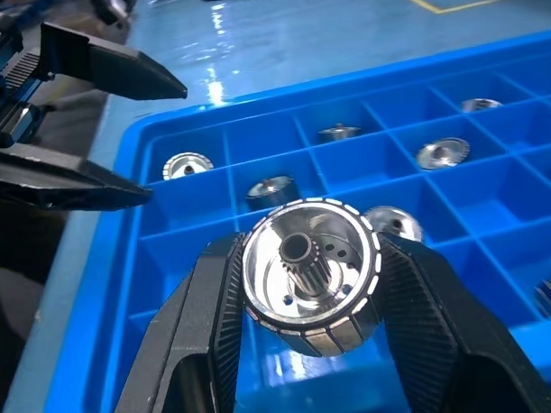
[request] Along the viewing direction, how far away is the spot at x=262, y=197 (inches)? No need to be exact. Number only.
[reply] 8
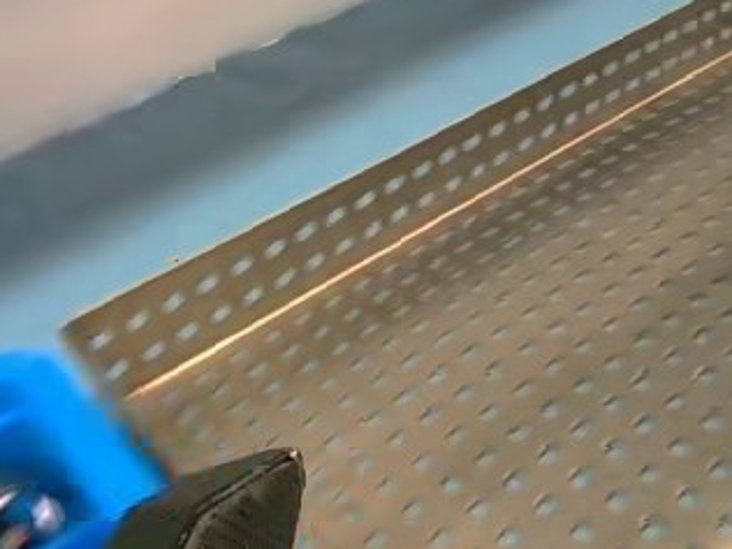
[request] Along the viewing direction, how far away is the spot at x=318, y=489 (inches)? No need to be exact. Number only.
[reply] 12
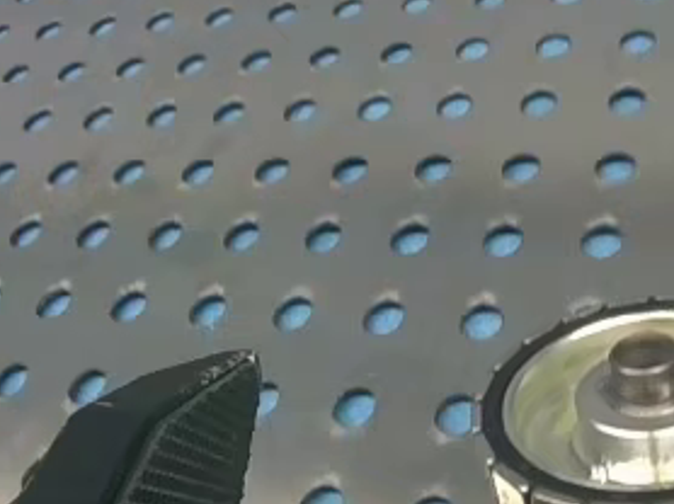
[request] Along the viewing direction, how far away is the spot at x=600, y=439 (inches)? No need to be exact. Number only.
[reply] 4
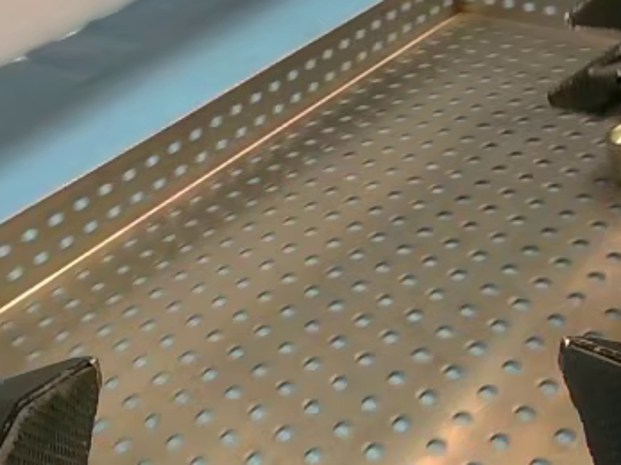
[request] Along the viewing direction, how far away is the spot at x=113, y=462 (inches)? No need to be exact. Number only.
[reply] 10
